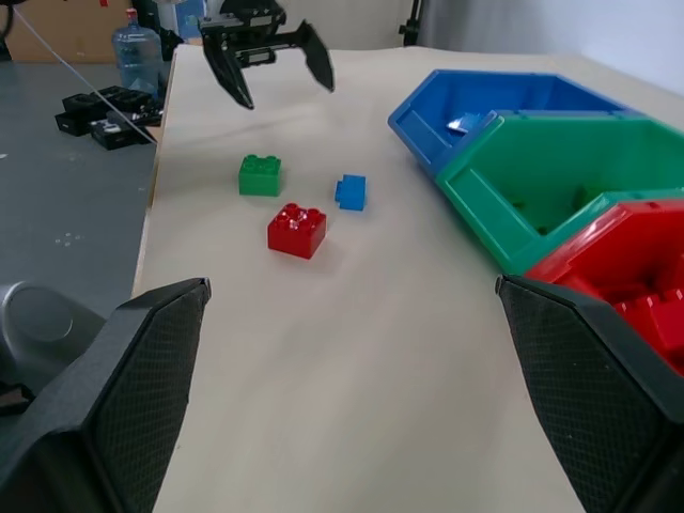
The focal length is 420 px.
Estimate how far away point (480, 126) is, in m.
0.307
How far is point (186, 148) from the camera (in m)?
0.389
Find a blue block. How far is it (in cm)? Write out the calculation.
Position in the image: (350, 191)
Opposite edges: (336, 191), (365, 194)
Span in the image = √((365 − 336)² + (194 − 191)²) = 29 px
Actual span ≈ 2.3 cm
Depth = focal length × actual span / span in the image = 420 × 2.3 / 29 = 33.3 cm
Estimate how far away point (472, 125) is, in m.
0.373
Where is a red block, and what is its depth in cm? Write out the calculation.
Position in the image: (297, 229)
Opposite edges: (270, 222), (323, 237)
Span in the image = √((323 − 270)² + (237 − 222)²) = 55 px
Actual span ≈ 3.6 cm
Depth = focal length × actual span / span in the image = 420 × 3.6 / 55 = 27.5 cm
